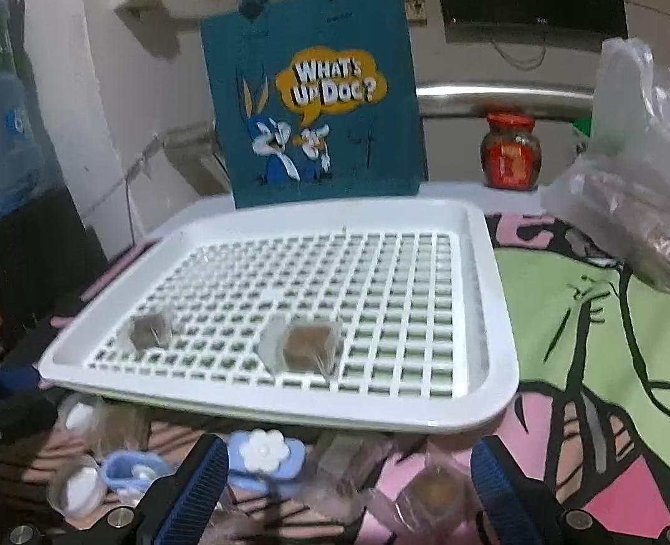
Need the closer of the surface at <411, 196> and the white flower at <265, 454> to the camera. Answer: The white flower at <265, 454>
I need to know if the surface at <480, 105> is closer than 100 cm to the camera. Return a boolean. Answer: True
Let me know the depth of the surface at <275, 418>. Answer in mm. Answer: 156 mm
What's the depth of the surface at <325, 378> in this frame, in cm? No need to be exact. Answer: 20 cm
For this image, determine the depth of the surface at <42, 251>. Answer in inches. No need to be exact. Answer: 18 in
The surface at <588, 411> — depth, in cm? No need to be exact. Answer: 16 cm
